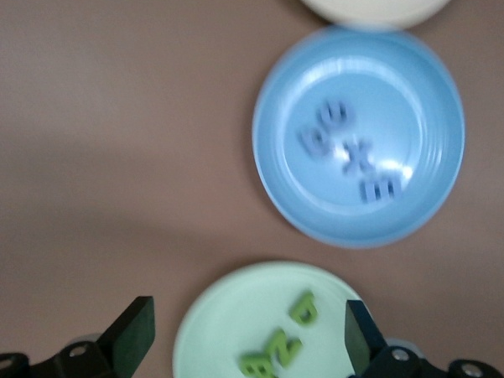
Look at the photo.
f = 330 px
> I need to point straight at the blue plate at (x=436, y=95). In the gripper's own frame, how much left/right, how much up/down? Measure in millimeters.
Go 163 millimeters right and 139 millimeters up.
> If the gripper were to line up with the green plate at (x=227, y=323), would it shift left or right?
My answer: left.
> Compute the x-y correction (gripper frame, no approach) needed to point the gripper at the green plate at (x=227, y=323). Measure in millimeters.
Shift 31 millimeters left and 75 millimeters down.
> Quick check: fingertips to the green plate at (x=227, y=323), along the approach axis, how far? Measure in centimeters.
Around 13.7 centimeters forward.
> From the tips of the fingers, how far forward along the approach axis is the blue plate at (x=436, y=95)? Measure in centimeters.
About 14.8 centimeters along the axis.
